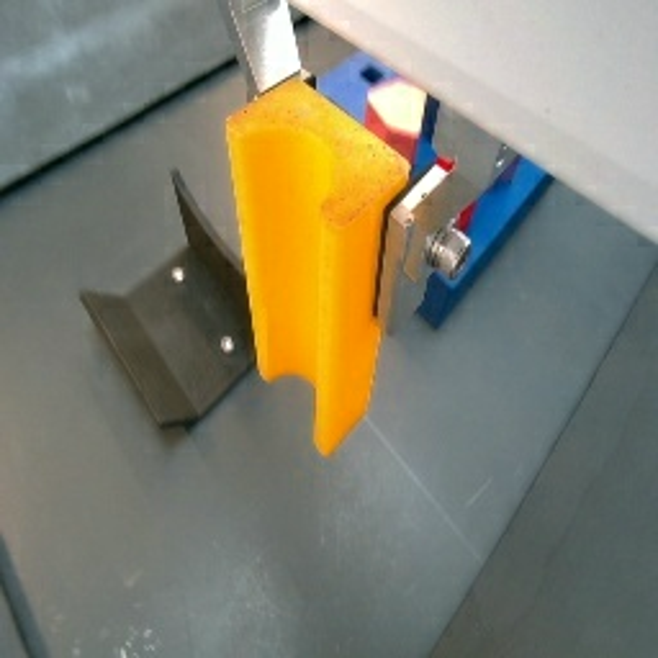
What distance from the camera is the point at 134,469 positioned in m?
0.31

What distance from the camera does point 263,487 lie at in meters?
0.30

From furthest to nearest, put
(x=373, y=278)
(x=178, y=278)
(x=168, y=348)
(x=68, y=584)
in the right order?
(x=178, y=278), (x=168, y=348), (x=68, y=584), (x=373, y=278)

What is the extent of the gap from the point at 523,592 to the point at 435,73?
26.4 cm

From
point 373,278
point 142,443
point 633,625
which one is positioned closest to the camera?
point 373,278

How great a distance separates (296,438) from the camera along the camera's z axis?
32.2cm

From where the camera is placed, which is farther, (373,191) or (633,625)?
(633,625)

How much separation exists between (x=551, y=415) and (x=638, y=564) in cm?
12.0

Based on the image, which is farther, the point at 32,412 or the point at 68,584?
the point at 32,412

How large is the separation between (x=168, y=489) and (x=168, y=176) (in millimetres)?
260

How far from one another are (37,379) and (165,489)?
0.14 meters

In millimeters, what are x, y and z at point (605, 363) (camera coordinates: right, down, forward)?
(253, 23, 353)

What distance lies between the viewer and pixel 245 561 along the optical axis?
0.928ft

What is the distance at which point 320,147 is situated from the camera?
0.393 ft

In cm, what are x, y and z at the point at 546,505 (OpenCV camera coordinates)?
(16.3, 9.6, 28.9)

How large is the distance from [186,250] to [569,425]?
35.9 centimetres

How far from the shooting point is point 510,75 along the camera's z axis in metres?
0.07

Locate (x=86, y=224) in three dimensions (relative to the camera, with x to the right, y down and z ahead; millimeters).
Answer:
(-238, -79, 402)

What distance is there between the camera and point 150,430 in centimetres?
31.9

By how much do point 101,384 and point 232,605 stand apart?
174mm

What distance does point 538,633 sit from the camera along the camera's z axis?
9.19 inches

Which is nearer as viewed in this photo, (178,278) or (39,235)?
(178,278)

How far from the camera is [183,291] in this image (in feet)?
1.20
